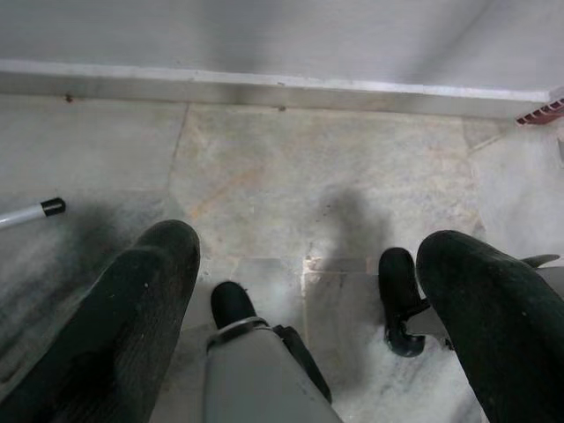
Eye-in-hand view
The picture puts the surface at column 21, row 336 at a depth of 594 mm.
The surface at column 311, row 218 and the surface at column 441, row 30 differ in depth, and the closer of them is the surface at column 441, row 30.
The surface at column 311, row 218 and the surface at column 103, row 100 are 443 mm apart.
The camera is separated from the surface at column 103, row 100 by 658 mm.
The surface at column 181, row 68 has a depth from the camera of 582 mm.
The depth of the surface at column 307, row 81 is 616 mm.
